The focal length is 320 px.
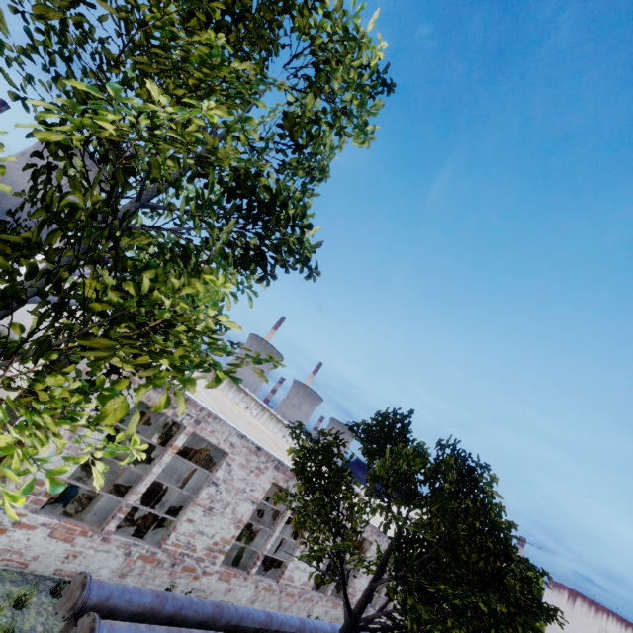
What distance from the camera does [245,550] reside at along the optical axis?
1246 centimetres

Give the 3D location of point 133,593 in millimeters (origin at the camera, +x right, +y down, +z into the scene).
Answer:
(-3958, 5985, 6828)

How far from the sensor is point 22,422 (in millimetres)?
2020

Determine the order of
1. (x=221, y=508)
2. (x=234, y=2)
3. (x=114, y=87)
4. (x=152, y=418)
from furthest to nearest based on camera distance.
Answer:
(x=152, y=418) > (x=221, y=508) > (x=234, y=2) > (x=114, y=87)

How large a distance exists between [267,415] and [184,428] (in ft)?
105

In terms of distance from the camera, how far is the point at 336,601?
53.3 ft

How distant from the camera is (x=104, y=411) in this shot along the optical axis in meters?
2.40

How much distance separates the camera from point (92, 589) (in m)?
6.23

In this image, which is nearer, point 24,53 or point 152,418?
point 24,53

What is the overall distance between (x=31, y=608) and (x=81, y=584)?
5.29 feet

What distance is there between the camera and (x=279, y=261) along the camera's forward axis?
4.33m

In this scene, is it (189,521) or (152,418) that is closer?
(189,521)

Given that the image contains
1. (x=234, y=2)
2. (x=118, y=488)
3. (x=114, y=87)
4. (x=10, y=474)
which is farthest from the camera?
(x=118, y=488)

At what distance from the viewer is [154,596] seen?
7188 millimetres

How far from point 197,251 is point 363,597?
355 inches

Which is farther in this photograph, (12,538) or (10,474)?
(12,538)

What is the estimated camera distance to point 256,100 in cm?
404

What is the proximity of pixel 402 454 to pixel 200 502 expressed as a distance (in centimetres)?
682

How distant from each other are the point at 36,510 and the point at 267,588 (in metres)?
9.57

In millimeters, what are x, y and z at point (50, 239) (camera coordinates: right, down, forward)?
(-1309, -378, 1560)

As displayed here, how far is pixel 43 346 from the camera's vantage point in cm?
191

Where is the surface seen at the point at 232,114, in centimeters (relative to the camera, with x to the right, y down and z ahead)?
(-106, -256, 400)

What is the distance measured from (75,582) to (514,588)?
901 centimetres
